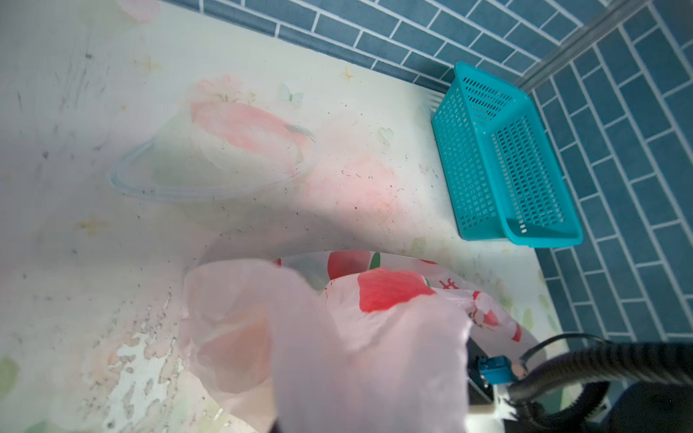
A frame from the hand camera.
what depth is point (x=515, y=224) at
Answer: 57.7 centimeters
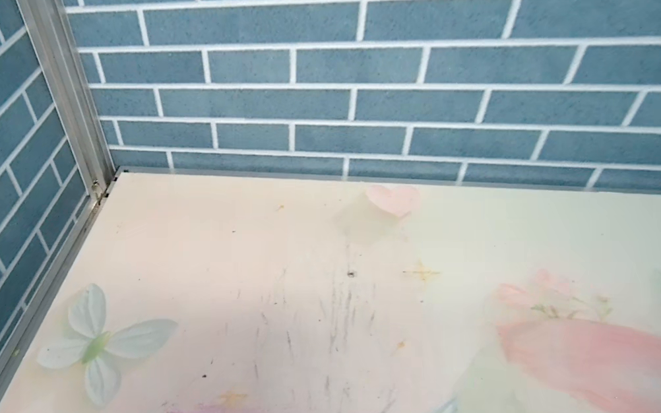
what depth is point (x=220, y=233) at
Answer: 43.6 centimeters
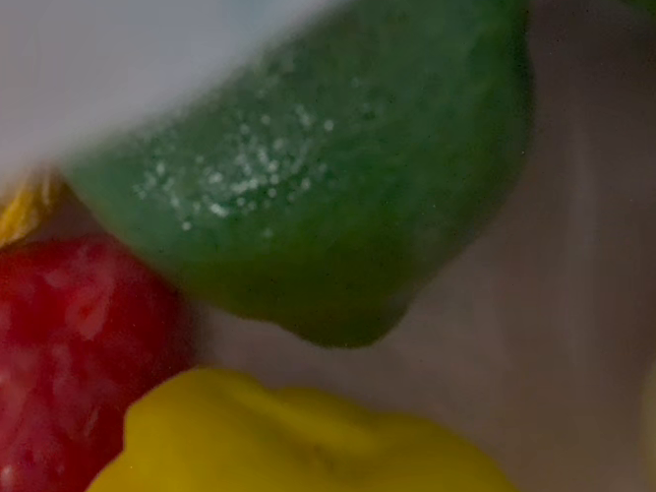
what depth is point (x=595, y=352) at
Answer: 10.9 centimeters
